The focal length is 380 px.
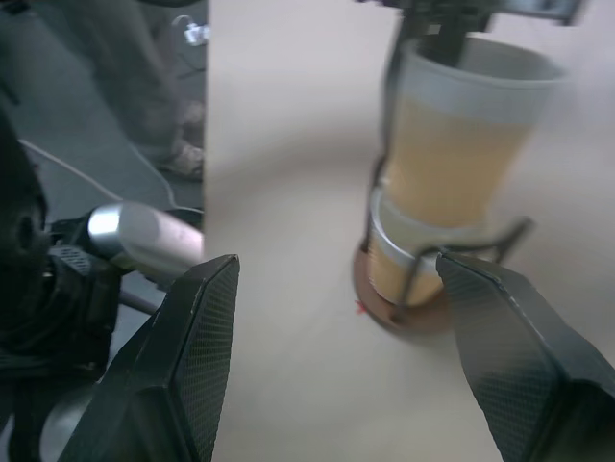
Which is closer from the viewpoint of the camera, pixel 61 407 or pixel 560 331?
pixel 560 331

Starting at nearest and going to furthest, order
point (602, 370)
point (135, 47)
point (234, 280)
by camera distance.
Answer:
point (602, 370), point (234, 280), point (135, 47)

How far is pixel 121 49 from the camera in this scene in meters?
0.89

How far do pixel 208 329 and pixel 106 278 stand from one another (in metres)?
0.41

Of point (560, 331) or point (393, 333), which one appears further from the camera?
point (393, 333)

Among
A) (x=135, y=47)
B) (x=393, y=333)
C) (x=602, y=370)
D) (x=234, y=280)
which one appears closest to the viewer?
(x=602, y=370)

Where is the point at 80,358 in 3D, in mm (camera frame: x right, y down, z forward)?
(-231, 133, 390)

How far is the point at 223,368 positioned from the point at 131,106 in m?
1.07

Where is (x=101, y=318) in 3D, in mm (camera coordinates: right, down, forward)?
(-221, 96, 413)

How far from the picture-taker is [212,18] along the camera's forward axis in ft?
1.67

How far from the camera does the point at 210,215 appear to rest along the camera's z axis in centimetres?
36.5

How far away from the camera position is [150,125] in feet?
3.50

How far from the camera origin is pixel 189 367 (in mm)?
64

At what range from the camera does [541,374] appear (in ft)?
0.20

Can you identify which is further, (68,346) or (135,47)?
(135,47)

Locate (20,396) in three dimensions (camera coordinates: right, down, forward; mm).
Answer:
(-275, 161, 366)

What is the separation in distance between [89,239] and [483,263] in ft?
1.57

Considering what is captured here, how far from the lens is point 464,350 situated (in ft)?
0.29

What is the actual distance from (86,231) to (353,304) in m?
0.34

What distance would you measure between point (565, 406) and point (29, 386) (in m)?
0.46

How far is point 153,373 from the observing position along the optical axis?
58mm

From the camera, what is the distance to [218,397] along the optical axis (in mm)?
79

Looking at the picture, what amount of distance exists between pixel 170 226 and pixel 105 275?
0.13 m
